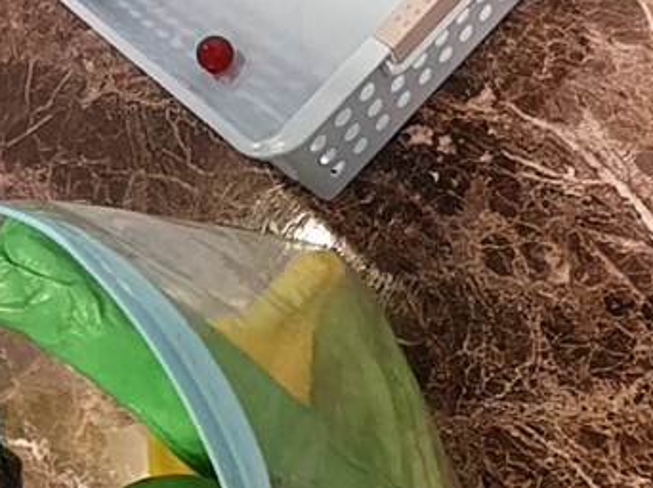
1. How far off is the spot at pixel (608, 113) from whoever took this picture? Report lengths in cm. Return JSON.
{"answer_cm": 28.3}
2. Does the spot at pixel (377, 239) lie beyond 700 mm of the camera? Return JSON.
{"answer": false}
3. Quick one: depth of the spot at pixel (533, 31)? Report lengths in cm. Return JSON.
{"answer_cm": 30.5}
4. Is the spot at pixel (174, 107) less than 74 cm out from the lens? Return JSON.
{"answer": true}
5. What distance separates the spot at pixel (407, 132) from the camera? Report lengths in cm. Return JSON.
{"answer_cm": 31.1}
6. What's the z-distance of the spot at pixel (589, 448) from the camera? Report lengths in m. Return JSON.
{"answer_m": 0.247}
